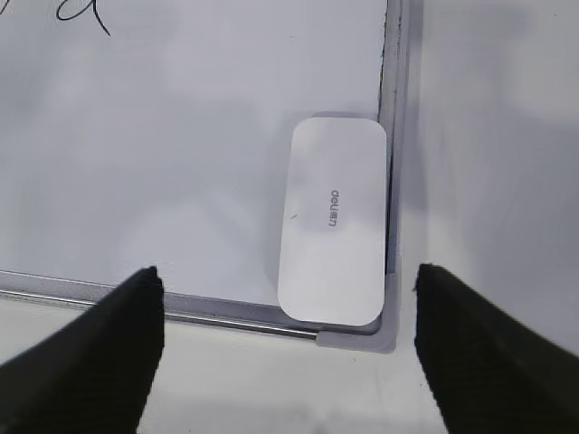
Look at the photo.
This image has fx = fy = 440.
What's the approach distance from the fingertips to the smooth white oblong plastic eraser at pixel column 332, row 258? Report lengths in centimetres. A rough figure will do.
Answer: Still 12 centimetres.
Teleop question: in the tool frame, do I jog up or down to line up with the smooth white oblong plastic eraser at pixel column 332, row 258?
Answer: Move down.
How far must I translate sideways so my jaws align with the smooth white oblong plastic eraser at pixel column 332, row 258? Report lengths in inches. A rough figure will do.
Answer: Something like 1 inch right.
